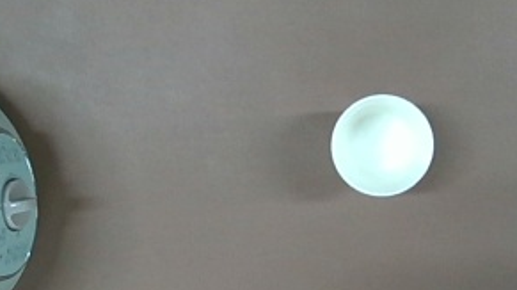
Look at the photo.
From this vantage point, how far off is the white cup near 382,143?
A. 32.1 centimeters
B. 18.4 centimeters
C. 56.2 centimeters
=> C.
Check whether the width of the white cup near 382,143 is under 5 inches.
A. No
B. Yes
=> B.
